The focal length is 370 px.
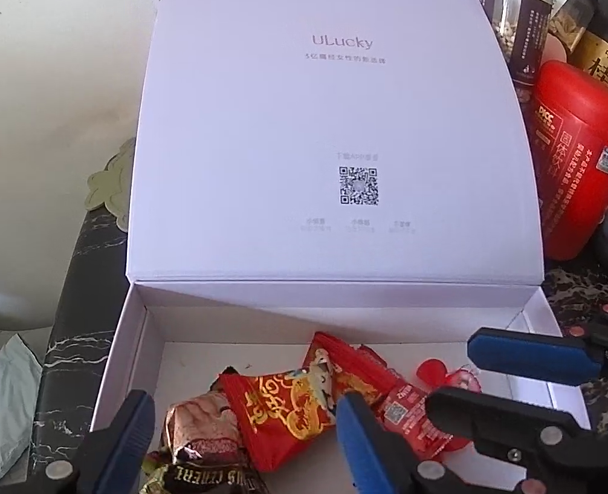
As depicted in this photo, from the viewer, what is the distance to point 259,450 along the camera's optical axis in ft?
0.47

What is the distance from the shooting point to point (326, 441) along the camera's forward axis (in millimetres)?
170

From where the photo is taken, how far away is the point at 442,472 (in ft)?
0.23

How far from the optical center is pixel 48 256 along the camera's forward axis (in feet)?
1.56

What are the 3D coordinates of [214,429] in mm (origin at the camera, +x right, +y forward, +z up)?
(-32, 123, -67)

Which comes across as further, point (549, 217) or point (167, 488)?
point (549, 217)

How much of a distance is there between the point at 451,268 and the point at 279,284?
87mm

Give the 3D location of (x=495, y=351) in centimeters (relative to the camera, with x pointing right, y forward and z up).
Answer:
(8.0, 13.4, -3.9)

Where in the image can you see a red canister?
(585, 164)

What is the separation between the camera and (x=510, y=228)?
183mm

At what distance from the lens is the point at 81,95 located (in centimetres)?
33.1

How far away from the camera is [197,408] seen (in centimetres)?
12.7

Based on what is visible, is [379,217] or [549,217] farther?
[549,217]

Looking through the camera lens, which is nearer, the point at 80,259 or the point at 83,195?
the point at 80,259

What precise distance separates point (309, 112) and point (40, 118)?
1.131ft

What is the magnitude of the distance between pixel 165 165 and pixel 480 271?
0.17m

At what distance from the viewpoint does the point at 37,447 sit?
0.490 ft

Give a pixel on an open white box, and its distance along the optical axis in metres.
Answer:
(129, 369), 0.153 metres

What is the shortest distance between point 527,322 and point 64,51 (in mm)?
462
